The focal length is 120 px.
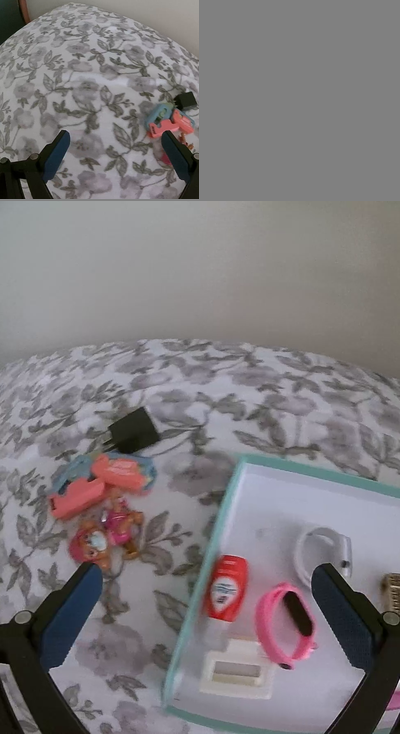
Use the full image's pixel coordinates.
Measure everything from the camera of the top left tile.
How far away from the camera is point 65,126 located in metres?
0.239

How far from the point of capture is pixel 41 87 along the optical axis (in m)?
0.278

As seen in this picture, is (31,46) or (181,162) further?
(31,46)

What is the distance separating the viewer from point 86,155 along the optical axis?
215 millimetres

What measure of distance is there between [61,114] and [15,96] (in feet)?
0.490

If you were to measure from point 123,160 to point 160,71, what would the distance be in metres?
0.252

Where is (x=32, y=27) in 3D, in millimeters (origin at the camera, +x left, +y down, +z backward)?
(311, -313, -409)

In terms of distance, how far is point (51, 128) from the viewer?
0.776 ft

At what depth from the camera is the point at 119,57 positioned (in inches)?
12.67

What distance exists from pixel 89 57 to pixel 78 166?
0.883 feet

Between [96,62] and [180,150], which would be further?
[96,62]

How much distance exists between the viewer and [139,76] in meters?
0.287

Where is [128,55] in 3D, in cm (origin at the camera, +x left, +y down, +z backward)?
(-8.3, -13.0, -32.7)

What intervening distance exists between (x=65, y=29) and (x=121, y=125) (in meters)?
0.386

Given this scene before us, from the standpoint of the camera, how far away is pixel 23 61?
320 mm

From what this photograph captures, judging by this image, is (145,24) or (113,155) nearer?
(113,155)

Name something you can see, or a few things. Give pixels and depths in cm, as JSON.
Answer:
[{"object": "clips", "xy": [166, 120], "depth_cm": 22.5}]

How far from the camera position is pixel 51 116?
24.8 cm
